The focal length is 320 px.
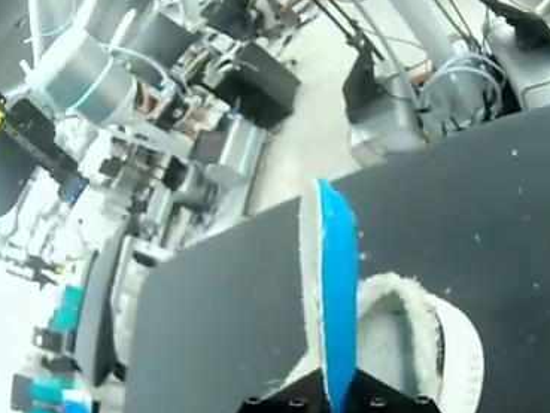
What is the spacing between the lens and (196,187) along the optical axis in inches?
88.94

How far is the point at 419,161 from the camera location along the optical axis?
0.22 m

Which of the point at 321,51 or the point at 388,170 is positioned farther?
the point at 321,51

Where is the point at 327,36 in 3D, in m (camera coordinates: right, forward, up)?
(0.381, 2.489, 1.524)

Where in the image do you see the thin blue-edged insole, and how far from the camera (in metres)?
(328, 295), 0.082 metres

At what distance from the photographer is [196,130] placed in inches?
89.43

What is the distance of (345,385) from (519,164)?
6.68 inches

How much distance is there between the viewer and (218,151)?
1936mm

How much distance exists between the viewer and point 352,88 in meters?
0.90

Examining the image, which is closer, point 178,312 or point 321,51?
point 178,312

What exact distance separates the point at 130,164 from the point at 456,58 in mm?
3388

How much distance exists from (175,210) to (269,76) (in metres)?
1.68

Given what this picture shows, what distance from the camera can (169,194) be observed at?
3.12 meters

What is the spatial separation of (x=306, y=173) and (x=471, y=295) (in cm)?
153.1

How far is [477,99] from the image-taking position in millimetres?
792

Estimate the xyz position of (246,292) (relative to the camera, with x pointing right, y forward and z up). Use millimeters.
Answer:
(-30, 307, -85)

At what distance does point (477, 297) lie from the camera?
0.14m

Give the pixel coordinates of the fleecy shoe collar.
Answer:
(453, 348)

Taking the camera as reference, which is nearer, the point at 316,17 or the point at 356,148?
the point at 356,148
